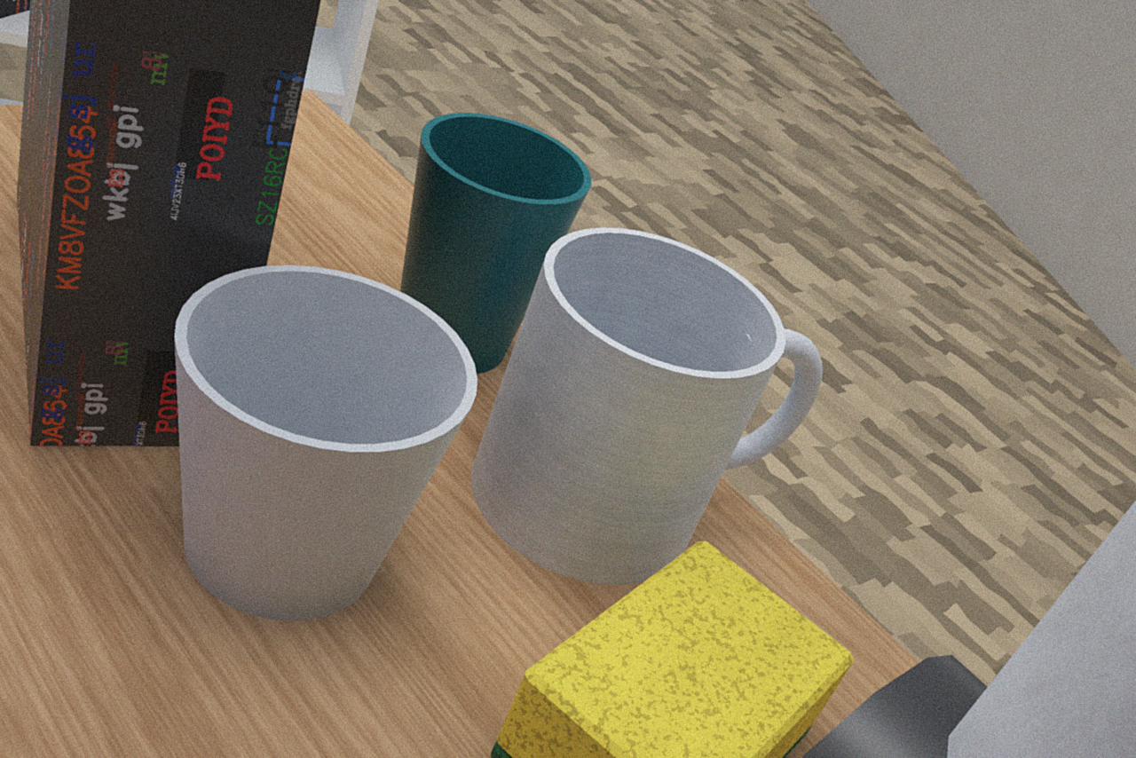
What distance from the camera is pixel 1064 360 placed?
2.898 m

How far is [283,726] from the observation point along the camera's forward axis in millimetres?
349

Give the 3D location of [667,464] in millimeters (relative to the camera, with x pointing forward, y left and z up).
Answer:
(404, -32, -27)

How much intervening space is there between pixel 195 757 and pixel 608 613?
0.118 meters

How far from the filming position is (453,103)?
9.813ft

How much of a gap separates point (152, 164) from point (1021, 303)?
9.768ft

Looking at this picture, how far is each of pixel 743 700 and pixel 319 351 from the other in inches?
6.52

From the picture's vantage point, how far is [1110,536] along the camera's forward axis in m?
0.196

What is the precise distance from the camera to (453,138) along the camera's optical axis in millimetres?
492

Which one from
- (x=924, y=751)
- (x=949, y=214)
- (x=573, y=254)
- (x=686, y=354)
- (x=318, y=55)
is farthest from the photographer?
(x=949, y=214)

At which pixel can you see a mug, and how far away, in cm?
(621, 421), 39.3 cm

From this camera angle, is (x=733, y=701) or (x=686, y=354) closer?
(x=733, y=701)

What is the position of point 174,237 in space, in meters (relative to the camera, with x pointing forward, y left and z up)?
(0.372, 0.114, 0.041)

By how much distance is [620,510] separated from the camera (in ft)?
1.356

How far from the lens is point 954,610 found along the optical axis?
6.716 ft

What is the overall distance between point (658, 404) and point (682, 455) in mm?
24

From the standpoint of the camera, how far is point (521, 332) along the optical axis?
0.421m

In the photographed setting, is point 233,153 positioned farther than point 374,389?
No
